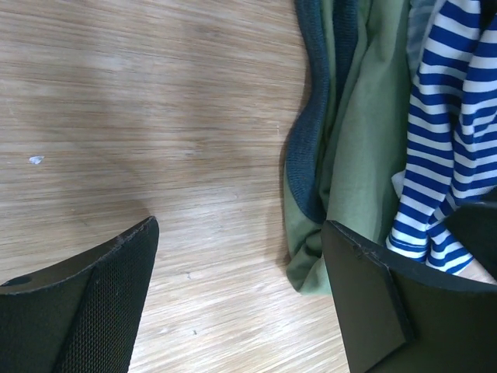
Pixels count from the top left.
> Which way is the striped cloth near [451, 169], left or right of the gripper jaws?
right
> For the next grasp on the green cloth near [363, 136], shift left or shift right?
right
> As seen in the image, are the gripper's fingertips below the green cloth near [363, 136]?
yes
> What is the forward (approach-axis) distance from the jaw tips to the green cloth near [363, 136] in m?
0.043
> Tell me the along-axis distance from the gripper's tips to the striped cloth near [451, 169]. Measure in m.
0.026
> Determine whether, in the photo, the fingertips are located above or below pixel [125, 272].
above
